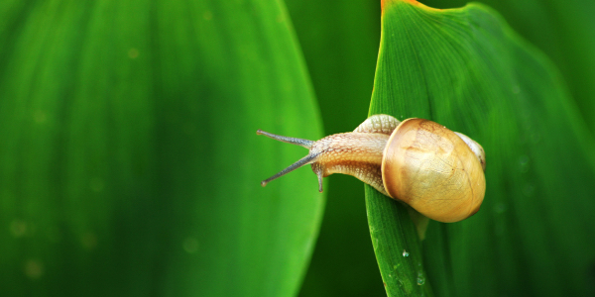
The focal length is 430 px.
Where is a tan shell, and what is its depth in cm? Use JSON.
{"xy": [432, 171], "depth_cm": 7.2}
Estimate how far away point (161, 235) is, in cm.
7.7
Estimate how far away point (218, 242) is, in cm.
7.9
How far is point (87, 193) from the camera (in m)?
0.075
